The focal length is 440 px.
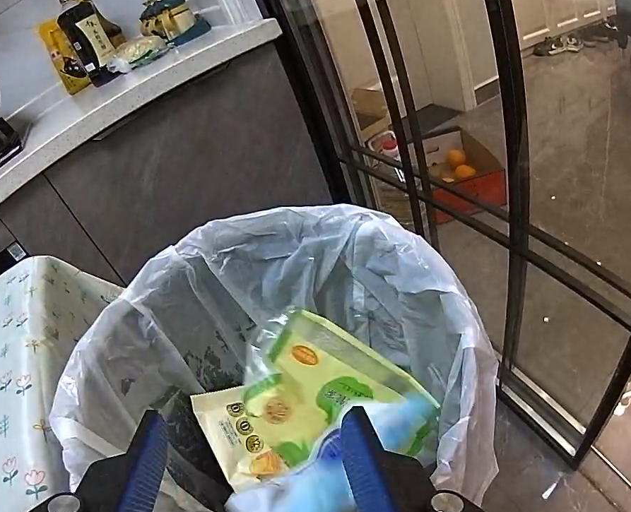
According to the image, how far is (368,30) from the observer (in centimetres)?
64.9

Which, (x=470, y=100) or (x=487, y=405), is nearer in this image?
(x=487, y=405)

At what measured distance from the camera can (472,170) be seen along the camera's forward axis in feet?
2.199

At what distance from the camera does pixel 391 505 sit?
0.248 ft

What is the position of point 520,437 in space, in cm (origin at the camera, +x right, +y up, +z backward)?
(46.6, -37.8, -83.4)

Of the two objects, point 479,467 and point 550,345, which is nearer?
point 479,467

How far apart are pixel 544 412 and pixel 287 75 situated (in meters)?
0.887

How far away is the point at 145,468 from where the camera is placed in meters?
0.087

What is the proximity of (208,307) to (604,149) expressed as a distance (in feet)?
1.566

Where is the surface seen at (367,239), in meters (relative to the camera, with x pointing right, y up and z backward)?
(0.033, 0.011, -0.282)

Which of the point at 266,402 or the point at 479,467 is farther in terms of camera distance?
the point at 266,402

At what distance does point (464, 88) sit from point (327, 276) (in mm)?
418

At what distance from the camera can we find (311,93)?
89.5 centimetres

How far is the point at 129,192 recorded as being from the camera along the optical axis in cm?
78.1

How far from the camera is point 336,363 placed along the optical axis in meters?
0.323

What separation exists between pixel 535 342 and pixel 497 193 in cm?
31.8

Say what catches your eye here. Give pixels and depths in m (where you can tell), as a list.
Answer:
- bin [393,277]: 0.276 m
- white-blue packet [294,503]

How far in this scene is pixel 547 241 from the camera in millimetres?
608
